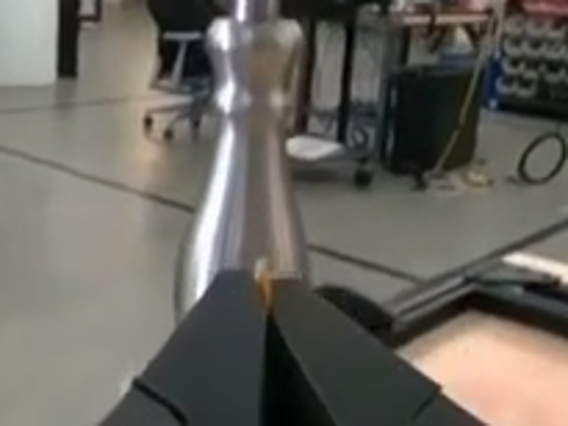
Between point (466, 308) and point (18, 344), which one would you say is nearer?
point (466, 308)

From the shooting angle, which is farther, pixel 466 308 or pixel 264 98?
pixel 466 308

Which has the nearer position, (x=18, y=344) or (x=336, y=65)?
(x=18, y=344)

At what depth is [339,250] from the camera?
3479mm

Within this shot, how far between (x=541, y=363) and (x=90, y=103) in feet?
17.051

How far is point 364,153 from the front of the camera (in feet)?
15.147

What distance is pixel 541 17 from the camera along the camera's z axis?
228.92 inches

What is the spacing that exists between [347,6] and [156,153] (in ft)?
4.024

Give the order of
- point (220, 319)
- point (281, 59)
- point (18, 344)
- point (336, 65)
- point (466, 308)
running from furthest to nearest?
point (336, 65) → point (18, 344) → point (466, 308) → point (281, 59) → point (220, 319)

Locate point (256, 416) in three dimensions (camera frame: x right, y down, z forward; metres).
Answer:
(-0.002, 0.016, 0.073)

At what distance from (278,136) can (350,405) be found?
0.983 feet

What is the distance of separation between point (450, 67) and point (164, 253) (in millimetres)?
2005

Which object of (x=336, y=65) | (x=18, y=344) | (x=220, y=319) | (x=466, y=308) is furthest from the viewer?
(x=336, y=65)

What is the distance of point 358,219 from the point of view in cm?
385.5

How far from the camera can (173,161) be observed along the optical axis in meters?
4.503

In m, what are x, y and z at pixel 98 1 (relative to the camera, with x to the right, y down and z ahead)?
(-1.321, -1.502, 6.186)

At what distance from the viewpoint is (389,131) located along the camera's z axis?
4602 mm

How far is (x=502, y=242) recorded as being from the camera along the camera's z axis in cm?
369.9

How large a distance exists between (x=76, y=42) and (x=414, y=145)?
2554 millimetres

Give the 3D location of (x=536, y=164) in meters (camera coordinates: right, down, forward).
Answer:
(1.325, -0.268, 4.976)

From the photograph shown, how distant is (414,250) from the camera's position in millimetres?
3545

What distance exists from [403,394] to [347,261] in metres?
3.282

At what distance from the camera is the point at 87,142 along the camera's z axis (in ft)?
15.565
